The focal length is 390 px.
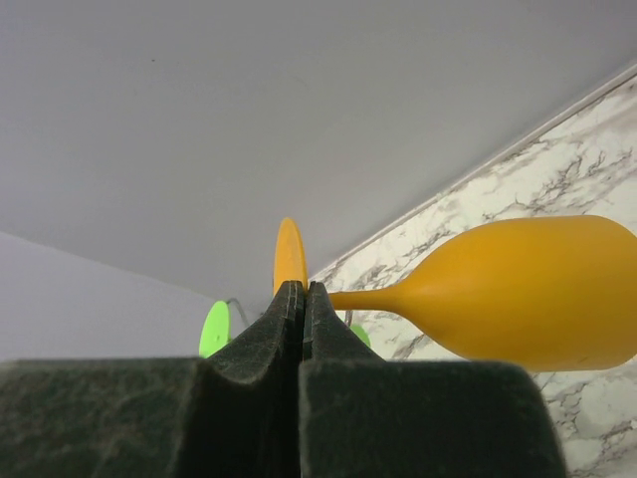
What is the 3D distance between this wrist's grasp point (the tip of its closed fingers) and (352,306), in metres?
0.032

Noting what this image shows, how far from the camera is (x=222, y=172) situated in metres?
0.669

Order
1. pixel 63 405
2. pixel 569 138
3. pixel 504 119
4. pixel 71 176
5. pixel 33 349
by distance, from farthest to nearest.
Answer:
pixel 33 349
pixel 71 176
pixel 504 119
pixel 569 138
pixel 63 405

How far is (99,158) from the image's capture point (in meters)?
0.638

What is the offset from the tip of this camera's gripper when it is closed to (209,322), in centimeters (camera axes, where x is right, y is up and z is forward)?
(-10.8, -6.2, 24.7)

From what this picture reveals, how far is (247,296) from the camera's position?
40.52 inches

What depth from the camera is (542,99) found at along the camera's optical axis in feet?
1.830

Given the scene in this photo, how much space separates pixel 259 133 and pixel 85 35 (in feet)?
0.820

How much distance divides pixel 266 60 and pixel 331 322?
1.597 ft

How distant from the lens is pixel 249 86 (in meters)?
0.536

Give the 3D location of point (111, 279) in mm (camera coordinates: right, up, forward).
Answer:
(-485, -87, 895)

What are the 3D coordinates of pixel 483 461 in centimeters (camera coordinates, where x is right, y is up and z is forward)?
(1.2, -1.6, 2.8)

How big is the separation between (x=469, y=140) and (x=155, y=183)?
536mm

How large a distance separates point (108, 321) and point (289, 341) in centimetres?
89.7

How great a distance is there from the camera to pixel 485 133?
1.994 ft

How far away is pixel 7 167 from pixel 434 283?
2.538 feet

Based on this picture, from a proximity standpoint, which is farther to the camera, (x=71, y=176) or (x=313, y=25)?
(x=71, y=176)

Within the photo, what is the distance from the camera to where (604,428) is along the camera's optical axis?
1.247 ft

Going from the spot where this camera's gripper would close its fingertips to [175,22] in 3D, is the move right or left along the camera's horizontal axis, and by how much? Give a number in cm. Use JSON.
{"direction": "left", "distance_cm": 17.0}

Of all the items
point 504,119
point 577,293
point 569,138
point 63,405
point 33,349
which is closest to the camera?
point 63,405

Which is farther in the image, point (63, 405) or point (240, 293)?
point (240, 293)

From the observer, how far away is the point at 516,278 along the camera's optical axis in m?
0.151

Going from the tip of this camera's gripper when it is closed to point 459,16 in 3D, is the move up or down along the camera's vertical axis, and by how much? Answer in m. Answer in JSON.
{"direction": "up", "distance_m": 0.292}

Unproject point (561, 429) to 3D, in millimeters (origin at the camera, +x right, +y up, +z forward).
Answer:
(254, -199, 408)

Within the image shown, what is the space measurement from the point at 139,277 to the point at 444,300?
92.1 cm

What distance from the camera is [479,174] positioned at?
643 mm

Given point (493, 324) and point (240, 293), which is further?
point (240, 293)
